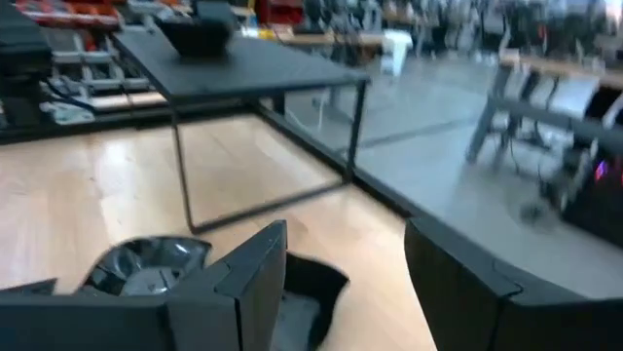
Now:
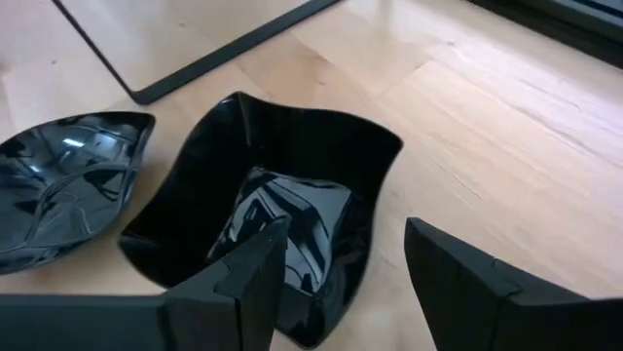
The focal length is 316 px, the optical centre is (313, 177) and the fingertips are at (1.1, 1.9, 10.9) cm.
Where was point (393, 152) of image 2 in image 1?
[341, 283]
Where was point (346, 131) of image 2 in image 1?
[317, 267]
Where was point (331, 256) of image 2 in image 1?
[308, 341]
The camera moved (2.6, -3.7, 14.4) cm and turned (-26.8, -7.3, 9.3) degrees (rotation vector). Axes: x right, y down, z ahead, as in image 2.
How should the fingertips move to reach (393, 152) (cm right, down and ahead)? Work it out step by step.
Match in image 1: (341, 283)
Lens distortion: small
With the camera's turn undone = (341, 283) rotated by (26.8, 7.3, -9.3) degrees = (385, 123)
Disparity in y = 123 − 152 = -29 px
Pixels from centre = 123 − 177 = -54 px
Depth = (focal length × move down − pixels from centre × move ahead) / disparity = (316 × (-3.7) − (-54) × 14.4) / (-29) = (-1169.2 − (-777.6)) / (-29) = -391.6 / (-29) = 13.5 cm
Right of the camera = (x − centre x) × depth / focal length = (393 − 313) × 13.5 / 316 = 3.4 cm
Down from the camera = (y − centre y) × depth / focal length = (152 − 177) × 13.5 / 316 = -1.1 cm
From the fingertips = (right, down, depth) − fingertips = (3.4, -1.1, 13.5) − (1.1, 1.9, 10.9) = (2.3, -3.0, 2.6) cm
Is that point where the fingertips would close? no
